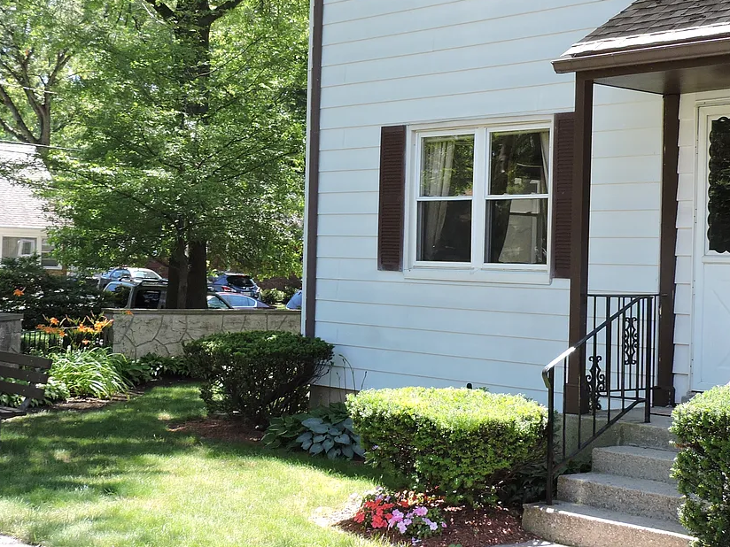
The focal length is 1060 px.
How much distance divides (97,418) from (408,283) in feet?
12.8

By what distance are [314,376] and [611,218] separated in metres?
3.89

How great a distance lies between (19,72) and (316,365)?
31620 mm

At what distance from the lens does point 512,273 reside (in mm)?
9798

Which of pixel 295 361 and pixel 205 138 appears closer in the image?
pixel 295 361

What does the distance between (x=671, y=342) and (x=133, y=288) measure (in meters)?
16.2

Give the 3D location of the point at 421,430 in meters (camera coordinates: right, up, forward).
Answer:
(0.38, -1.07, 7.31)

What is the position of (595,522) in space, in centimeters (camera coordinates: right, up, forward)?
(148, -160, 694)

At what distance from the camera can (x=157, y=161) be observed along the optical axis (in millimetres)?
16390

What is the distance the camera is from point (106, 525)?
6.97 m

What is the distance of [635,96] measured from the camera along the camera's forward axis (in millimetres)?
8893

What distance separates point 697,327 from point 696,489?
2803 millimetres

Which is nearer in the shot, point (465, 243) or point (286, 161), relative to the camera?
point (465, 243)

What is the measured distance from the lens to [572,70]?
7764mm

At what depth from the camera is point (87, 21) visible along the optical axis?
21923 mm

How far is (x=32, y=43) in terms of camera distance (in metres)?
36.5

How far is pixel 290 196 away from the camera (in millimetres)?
17287

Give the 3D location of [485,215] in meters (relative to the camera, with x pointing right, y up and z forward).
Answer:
(1.14, 0.55, 10.09)

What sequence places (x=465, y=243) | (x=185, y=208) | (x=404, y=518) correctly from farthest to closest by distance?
1. (x=185, y=208)
2. (x=465, y=243)
3. (x=404, y=518)

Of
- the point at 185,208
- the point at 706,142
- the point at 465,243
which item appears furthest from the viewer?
the point at 185,208

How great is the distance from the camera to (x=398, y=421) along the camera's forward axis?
24.5ft

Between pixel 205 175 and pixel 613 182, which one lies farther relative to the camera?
pixel 205 175

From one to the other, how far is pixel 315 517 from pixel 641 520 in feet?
7.30
